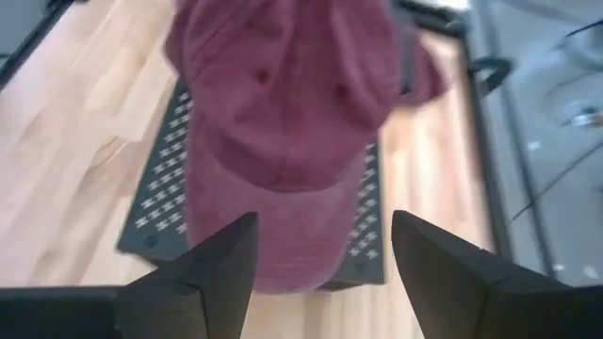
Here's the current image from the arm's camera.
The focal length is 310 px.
Input: In the direction the gripper is pointing, how far off is the maroon hat near x=282, y=104? (Unit: cm) Number only.
Output: 10.2
Input: Side of the maroon hat near x=282, y=104 with respect to the end effector: left or right?
Output: left
